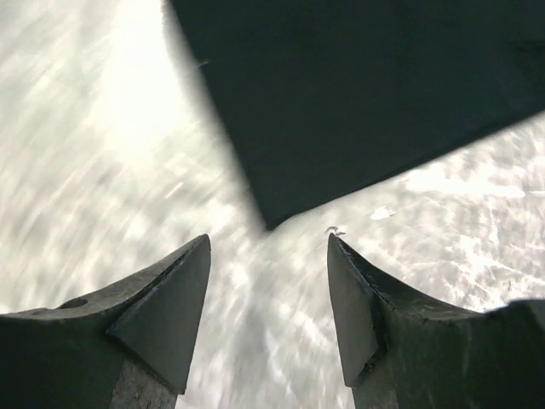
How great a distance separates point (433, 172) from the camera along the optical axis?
26.7 cm

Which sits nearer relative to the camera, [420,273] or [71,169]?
[71,169]

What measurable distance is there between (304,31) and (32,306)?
27.5 centimetres

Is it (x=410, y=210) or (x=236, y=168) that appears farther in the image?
(x=410, y=210)

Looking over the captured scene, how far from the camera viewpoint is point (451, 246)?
0.901 feet

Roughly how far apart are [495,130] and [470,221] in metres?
0.07

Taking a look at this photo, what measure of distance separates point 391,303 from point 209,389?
231 mm

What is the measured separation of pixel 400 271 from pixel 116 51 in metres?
0.27

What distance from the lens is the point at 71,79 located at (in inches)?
8.94

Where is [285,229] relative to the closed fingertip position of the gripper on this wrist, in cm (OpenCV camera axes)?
(1.0, 0.2, 10.6)

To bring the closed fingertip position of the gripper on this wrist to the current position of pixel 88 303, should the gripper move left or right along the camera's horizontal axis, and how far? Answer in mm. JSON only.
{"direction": "left", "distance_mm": 39}

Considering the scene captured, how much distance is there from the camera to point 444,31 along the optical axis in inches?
9.87

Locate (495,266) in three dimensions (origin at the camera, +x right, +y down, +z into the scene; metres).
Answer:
(0.183, 0.054, 0.282)

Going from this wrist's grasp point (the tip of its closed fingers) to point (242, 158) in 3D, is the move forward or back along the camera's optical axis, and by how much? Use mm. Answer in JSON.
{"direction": "forward", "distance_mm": 93}

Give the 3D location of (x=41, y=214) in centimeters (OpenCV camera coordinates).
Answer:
(-16.6, 0.8, 23.1)

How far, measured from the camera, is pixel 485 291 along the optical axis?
0.926 feet

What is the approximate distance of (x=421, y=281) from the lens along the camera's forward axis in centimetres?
27.3

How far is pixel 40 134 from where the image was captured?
227 mm

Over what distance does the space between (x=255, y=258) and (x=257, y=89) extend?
0.12m

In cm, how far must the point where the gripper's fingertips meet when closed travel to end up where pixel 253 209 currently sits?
10.2

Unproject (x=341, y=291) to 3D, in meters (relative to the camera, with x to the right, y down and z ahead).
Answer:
(0.021, 0.030, 0.114)

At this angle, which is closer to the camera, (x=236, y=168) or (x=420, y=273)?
(x=236, y=168)

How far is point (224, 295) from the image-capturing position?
252 mm

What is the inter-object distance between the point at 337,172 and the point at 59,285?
0.22 meters

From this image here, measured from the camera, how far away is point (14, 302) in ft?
0.76
